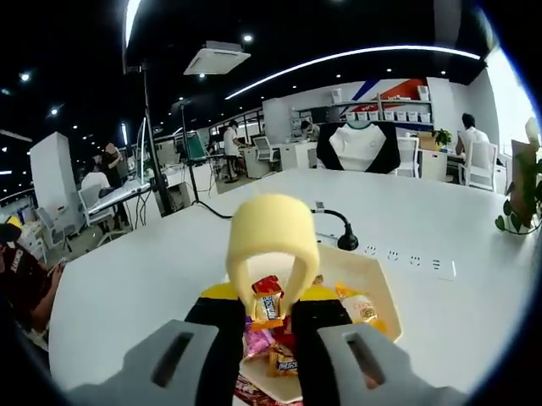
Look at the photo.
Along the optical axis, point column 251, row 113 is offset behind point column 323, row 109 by 2.17 metres.
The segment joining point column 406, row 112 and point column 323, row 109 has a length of 2.12 metres.
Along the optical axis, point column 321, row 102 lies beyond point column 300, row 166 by 1.26 metres.
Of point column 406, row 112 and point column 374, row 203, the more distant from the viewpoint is point column 406, row 112.
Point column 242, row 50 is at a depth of 2.10 metres.
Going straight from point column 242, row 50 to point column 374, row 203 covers 3.07 metres.
